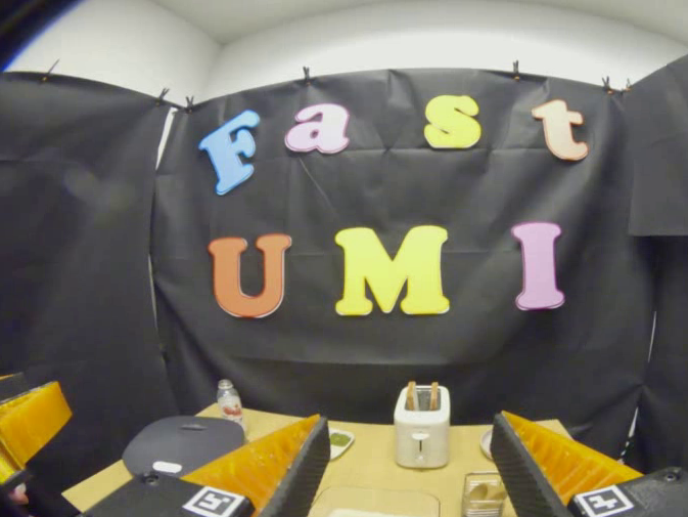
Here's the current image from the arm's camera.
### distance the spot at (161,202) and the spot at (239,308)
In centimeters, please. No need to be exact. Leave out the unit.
53

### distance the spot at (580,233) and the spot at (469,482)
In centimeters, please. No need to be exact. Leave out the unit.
92

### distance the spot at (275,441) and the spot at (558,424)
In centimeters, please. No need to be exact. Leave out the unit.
95

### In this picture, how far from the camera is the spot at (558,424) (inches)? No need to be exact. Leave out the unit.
26

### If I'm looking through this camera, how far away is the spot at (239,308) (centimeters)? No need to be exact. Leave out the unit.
108

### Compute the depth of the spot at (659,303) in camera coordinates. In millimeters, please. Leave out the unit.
711

